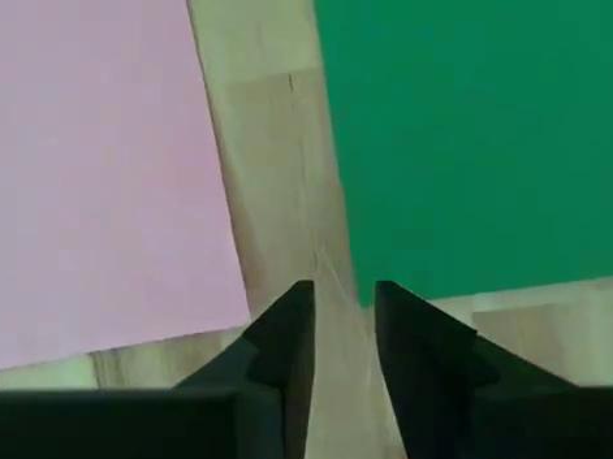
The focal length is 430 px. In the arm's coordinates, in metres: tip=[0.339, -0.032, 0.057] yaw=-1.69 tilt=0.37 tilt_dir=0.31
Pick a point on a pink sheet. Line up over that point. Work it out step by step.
Pink sheet: at (64, 249)
Spot straight below the gripper: (357, 276)
Offset right in the image ≈ -0.129 m
Offset up in the image ≈ 0.011 m
Image right, in the arm's axes = (cos(yaw), sin(yaw)) = (cos(-1.69), sin(-1.69)) = (-0.119, -0.993)
Image up, in the arm's axes = (-sin(yaw), cos(yaw)) = (0.993, -0.119)
Move = offset right × image right + offset up × image up = -0.129 × (-0.119, -0.993) + 0.011 × (0.993, -0.119) = (0.026, 0.127) m
New position = tip + move = (0.339, -0.032) + (0.026, 0.127) = (0.365, 0.095) m
Distance to move = √(0.026² + 0.127²) = 0.130 m
Lined up already (within 0.02 m)? 0.130 ≥ 0.02, so no
